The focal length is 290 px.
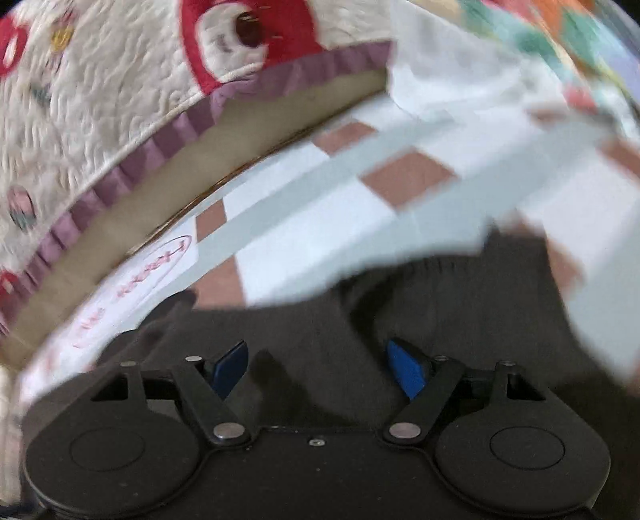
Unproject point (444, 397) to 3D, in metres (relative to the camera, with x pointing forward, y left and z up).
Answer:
(0.068, -0.033, -0.031)

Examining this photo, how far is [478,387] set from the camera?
7.8 cm

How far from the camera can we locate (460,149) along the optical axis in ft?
0.777

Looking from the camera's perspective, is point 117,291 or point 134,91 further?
point 117,291

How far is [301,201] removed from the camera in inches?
11.14

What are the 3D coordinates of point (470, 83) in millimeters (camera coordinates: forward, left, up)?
(273, -191, 240)

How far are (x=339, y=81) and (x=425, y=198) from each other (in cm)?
25.6

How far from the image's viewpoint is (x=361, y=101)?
381 mm

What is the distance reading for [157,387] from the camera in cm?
8.2

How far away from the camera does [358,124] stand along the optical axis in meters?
0.340

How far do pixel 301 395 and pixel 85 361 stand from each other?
0.347 meters

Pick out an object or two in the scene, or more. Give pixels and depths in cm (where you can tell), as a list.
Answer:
- purple ruffle (152, 152): 32.4 cm
- mat (320, 224): 25.0 cm
- floral fabric (560, 48)
- sweater (440, 304): 13.7 cm

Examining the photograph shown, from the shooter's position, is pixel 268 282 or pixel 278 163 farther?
pixel 278 163

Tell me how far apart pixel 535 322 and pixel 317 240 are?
0.171 metres

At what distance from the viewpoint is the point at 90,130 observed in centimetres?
27.0

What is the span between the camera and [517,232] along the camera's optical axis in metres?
0.166

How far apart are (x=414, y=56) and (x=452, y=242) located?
30.0 centimetres
